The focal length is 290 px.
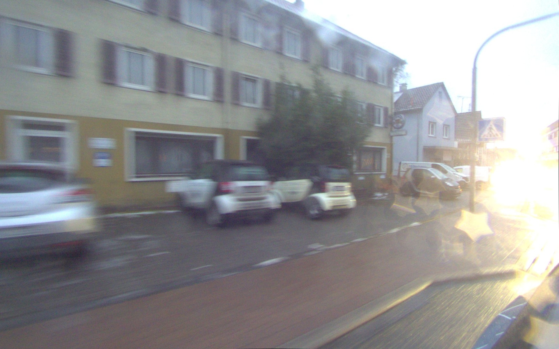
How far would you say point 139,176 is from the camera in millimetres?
9347

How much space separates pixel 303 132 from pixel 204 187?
17.6 ft

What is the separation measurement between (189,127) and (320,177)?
4975mm

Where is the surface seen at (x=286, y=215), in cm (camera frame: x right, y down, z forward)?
(30, 125, 836)

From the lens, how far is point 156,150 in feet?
31.6

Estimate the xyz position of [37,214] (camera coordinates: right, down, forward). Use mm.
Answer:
(-2938, 514, 3571)

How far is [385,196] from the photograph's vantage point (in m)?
14.1

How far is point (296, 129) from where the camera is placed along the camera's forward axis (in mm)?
10385

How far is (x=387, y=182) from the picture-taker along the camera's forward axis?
18.0 meters

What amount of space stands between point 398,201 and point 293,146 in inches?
216

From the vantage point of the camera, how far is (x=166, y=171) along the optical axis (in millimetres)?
10213

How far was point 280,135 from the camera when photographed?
10.9 meters

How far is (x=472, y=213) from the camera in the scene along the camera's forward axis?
9.63 m

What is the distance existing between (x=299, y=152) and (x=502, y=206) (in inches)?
337

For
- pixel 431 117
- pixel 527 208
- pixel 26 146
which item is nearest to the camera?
pixel 26 146

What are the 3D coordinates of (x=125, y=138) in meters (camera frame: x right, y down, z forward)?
(-4.64, -0.97, 8.91)

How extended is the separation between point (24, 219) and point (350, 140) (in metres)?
9.45

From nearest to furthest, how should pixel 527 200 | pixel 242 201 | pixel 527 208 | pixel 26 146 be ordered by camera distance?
pixel 242 201 < pixel 26 146 < pixel 527 208 < pixel 527 200

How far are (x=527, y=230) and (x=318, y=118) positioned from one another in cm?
696

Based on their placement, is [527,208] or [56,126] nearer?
[56,126]

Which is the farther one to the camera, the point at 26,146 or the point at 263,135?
the point at 263,135

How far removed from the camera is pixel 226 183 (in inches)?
255

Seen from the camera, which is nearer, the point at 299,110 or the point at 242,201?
the point at 242,201
